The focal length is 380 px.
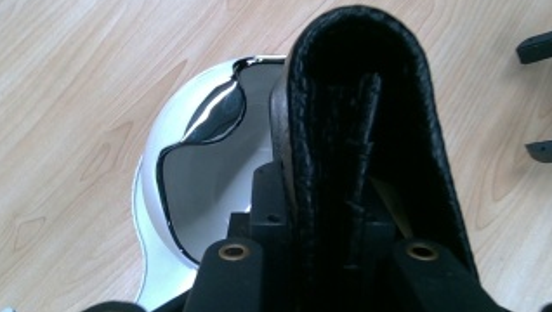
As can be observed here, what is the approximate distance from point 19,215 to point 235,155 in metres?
0.173

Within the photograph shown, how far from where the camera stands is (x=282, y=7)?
0.349m

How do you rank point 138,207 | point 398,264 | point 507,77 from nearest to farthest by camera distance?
1. point 398,264
2. point 138,207
3. point 507,77

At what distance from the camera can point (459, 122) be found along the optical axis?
319mm

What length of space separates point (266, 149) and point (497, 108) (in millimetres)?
202

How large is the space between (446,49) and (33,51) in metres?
0.364

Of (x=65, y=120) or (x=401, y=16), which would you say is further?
(x=401, y=16)

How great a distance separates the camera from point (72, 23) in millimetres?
337

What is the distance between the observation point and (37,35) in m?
0.333

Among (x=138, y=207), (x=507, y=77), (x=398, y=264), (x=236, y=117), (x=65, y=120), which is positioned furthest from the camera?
(x=507, y=77)

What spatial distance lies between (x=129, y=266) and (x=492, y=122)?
1.026 feet

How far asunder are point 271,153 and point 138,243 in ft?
0.396

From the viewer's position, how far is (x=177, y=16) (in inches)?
13.49

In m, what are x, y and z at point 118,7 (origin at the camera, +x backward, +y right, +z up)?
(-0.344, -0.143, 0.135)

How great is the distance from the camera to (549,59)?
340 millimetres

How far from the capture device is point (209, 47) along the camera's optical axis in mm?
333

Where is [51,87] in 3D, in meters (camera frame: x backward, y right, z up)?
(-0.317, -0.191, 0.058)

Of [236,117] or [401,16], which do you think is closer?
[236,117]

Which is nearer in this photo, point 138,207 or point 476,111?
point 138,207

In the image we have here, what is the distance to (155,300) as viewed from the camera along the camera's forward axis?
0.253 metres

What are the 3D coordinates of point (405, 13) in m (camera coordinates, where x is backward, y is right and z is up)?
(-0.352, 0.118, 0.131)

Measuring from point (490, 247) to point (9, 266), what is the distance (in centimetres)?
36.0

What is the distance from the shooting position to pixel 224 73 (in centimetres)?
19.5
